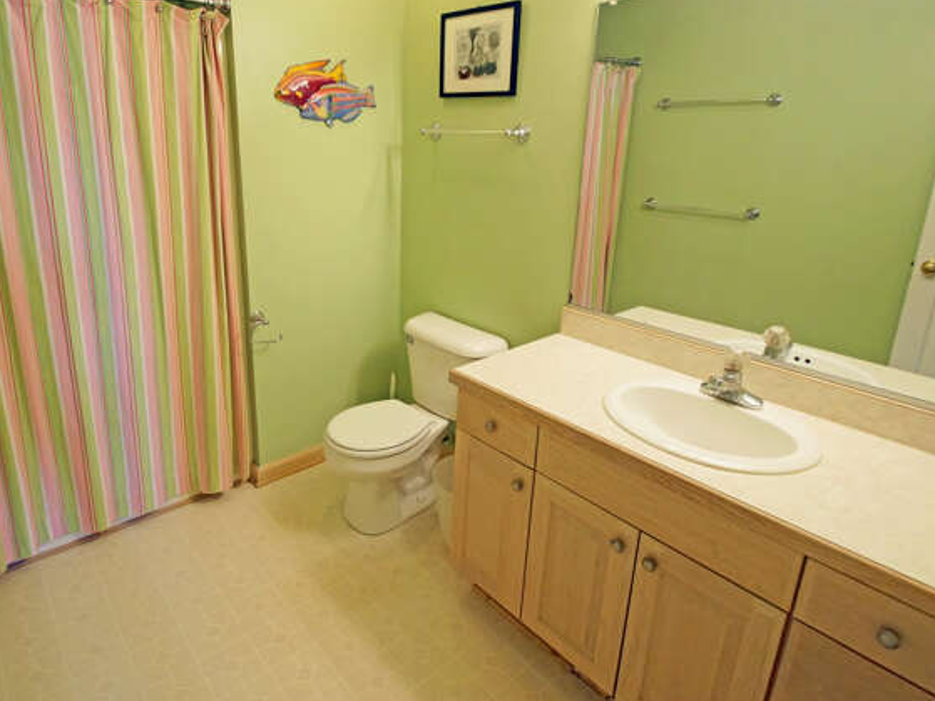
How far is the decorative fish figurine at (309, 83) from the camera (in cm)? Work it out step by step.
Edges: (278, 101), (342, 61)
True size ≈ 29.3 cm
Size in pixels = √((342 - 278)² + (101 - 61)²) = 75 px
Focal length ≈ 530 px
Distance from the camera = focal length × true size / size in pixels = 530 × 29.3 / 75 = 207.1 cm
